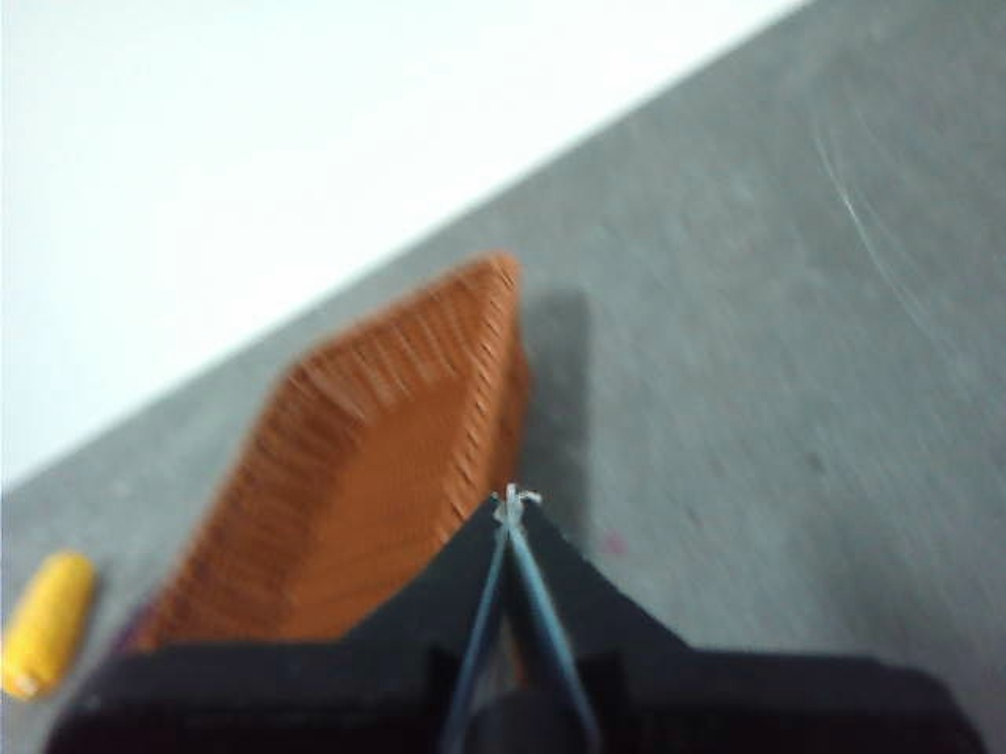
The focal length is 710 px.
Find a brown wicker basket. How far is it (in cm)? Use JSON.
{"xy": [365, 473], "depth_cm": 44.1}
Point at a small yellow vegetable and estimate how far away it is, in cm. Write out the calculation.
Pixel: (47, 624)
Edge pixels: (18, 697), (76, 553)
Size in the image = sqrt((76 - 18)^2 + (697 - 553)^2) = 155 px
Real size: about 12.2 cm
Distance from the camera = focal length * real size / size in the image = 710 * 12.2 / 155 = 55.9 cm
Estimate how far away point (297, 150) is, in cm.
69.7
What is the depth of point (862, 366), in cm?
30.7
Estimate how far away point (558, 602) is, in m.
0.089
